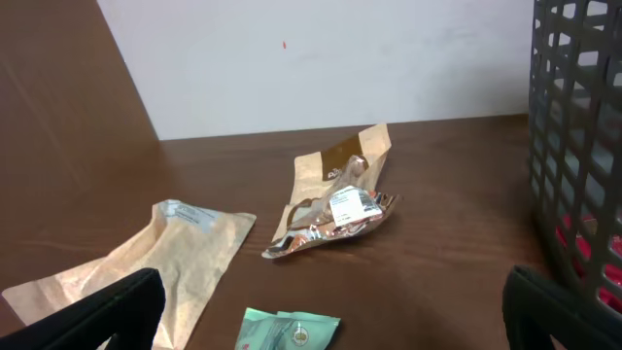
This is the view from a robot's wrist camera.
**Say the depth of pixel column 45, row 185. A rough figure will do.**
Maybe 50 centimeters.

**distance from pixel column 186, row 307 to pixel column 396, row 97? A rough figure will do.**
Around 48 centimeters, point to point.

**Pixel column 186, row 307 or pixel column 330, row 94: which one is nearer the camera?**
pixel column 186, row 307

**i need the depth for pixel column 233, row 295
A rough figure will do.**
32 centimeters.

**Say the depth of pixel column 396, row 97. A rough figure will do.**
Roughly 59 centimeters from the viewpoint.

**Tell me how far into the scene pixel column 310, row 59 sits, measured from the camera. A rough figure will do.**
It's 58 centimeters away.

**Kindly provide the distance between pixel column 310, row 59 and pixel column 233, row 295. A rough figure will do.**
Best guess: 43 centimeters.

